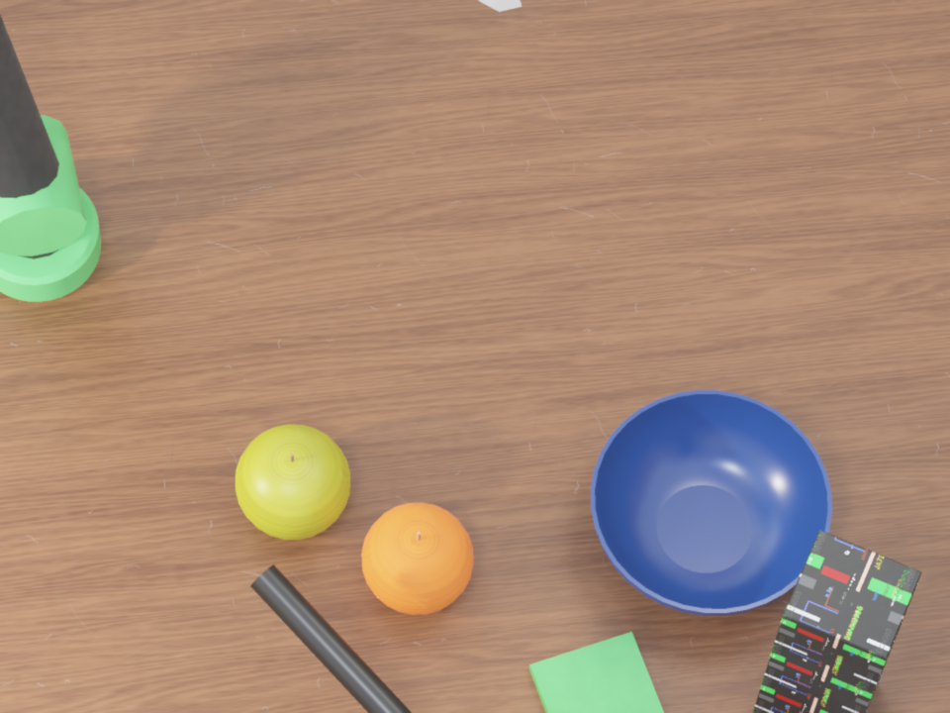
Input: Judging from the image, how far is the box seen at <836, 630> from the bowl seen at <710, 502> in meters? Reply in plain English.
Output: Best guess: 0.27 m.
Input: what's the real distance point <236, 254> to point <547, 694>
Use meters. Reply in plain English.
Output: Roughly 0.41 m.
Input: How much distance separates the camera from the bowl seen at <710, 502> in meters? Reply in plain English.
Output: It's 2.49 m away.
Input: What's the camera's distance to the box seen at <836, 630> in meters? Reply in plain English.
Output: 2.23 m or so.
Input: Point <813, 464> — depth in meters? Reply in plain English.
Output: 2.45 m.
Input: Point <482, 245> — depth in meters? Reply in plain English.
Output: Around 2.58 m.
